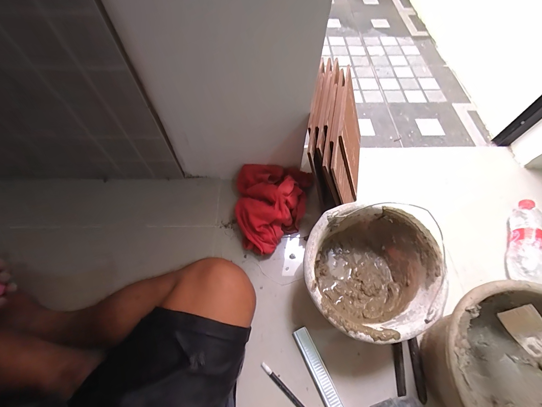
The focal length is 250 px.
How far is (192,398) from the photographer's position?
1.151 feet

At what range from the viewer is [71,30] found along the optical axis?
373 millimetres

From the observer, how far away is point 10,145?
59.7 cm

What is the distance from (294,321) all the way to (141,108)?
560 millimetres

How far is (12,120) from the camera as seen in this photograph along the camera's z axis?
53.3 cm

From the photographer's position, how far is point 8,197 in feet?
2.234

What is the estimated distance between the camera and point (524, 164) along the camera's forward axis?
75.8 cm

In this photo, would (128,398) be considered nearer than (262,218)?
Yes

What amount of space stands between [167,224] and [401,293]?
583 mm

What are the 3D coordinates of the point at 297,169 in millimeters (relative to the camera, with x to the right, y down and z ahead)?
(71, -92, 670)

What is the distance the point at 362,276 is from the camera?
1.838 feet

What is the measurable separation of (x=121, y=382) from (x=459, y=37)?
1.916m

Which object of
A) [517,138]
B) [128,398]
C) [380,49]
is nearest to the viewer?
[128,398]

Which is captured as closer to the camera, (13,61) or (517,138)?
(13,61)

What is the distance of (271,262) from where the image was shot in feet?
2.007

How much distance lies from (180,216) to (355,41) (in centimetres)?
114.3

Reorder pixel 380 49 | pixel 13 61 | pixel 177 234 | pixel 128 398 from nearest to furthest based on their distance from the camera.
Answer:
pixel 128 398 → pixel 13 61 → pixel 177 234 → pixel 380 49

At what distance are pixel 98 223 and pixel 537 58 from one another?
1968mm

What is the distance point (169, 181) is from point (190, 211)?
0.126 m

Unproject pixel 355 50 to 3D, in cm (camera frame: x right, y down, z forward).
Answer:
(38.9, -70.4, 113.5)

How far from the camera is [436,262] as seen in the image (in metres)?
0.458

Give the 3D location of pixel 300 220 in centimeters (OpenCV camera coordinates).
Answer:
(7.8, 4.6, 65.0)
